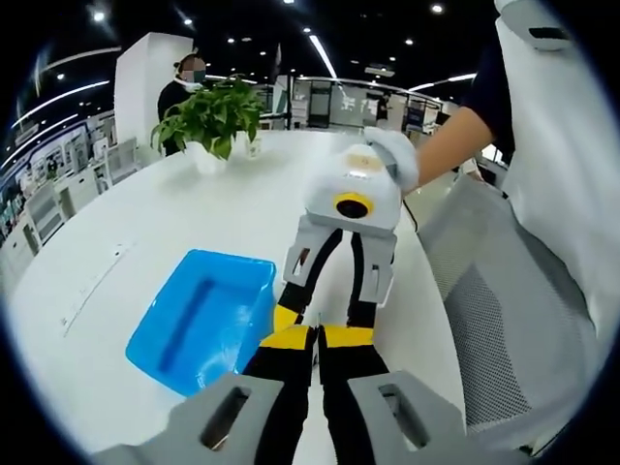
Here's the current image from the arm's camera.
camera distance pixel [445, 200] minus pixel [238, 313] (inches):
5
far object pixel [376, 259] vs pixel [294, 223]:
pixel [294, 223]
closest between pixel [329, 342] and pixel [370, 69]:
pixel [329, 342]
